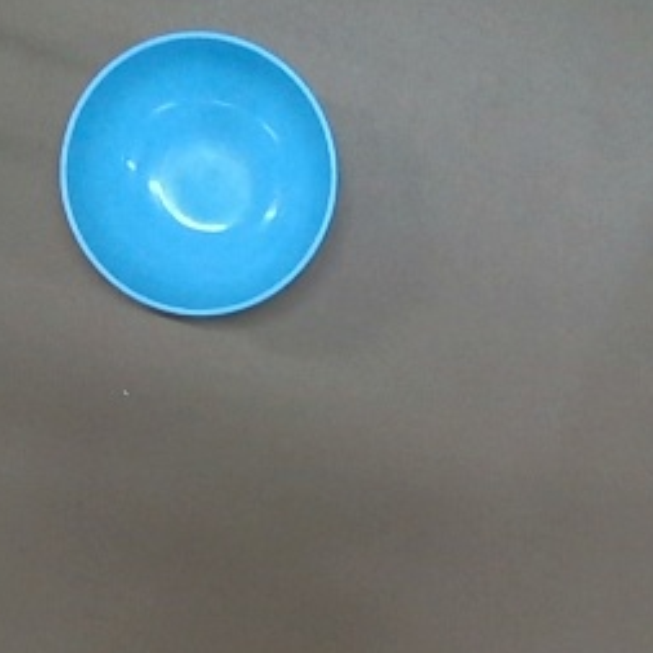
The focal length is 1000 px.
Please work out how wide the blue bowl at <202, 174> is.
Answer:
136 mm.
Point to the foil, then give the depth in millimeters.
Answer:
I can't tell, because I don't see any foil.
